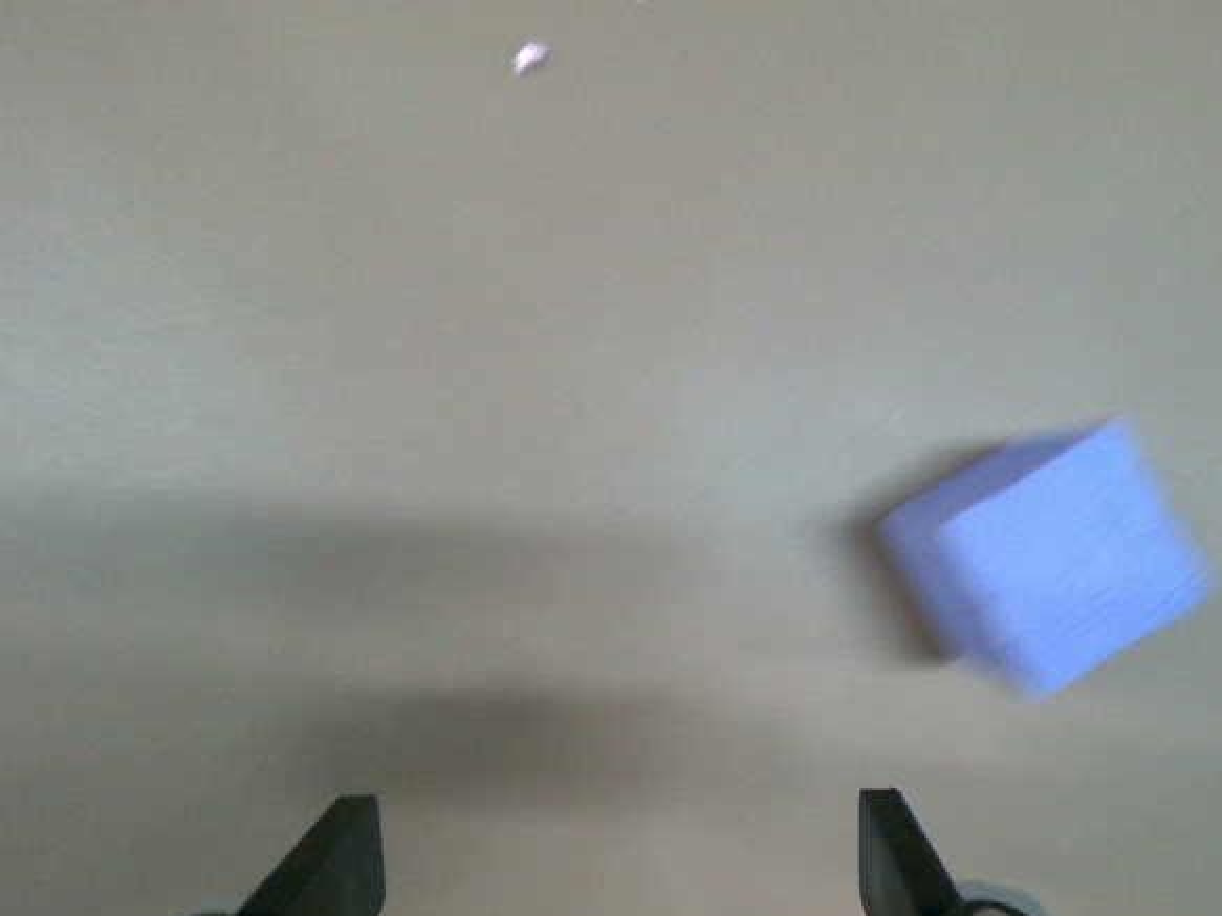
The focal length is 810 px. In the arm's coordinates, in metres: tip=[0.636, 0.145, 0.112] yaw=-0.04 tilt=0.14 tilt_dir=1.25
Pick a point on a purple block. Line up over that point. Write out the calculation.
Purple block: at (1044, 556)
Spot straight below the gripper: (628, 687)
Error right in the image ≈ 0.119 m
Error up in the image ≈ 0.046 m
Image right, in the arm's axes = (cos(yaw), sin(yaw)) = (cos(-0.04), sin(-0.04)) = (0.999, -0.040)
Image up, in the arm's axes = (-sin(yaw), cos(yaw)) = (0.040, 0.999)
Move = error right × image right + error up × image up = 0.119 × (0.999, -0.040) + 0.046 × (0.040, 0.999) = (0.121, 0.041) m
Target = tip + move = (0.636, 0.145) + (0.121, 0.041) = (0.757, 0.186) m
Distance to move = √(0.121² + 0.041²) = 0.128 m
Lined up to begin with (within 0.02 m)? 0.128 ≥ 0.02, so no
